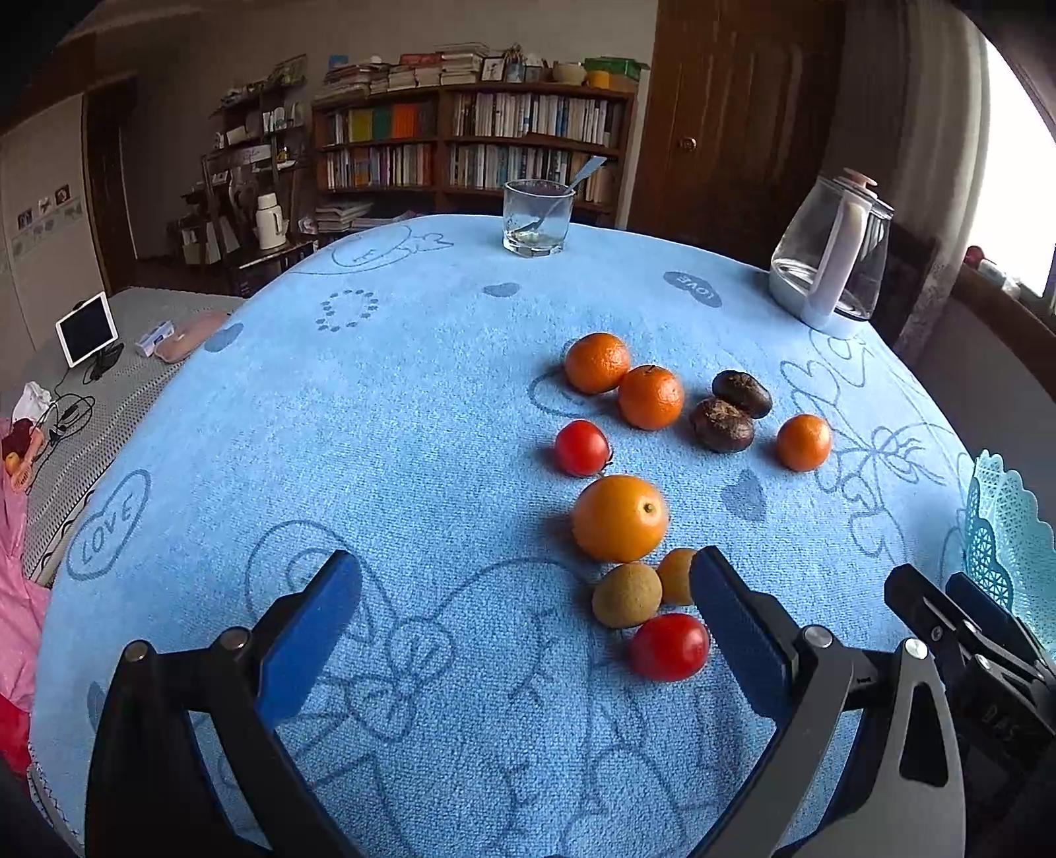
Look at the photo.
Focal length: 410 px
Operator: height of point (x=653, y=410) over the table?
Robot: 0.6 in.
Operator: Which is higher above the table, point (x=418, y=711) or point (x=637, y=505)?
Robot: Point (x=637, y=505).
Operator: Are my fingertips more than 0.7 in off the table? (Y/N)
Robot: Y.
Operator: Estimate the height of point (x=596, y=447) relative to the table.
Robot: 0.7 in.
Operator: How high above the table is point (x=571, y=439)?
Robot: 0.7 in.
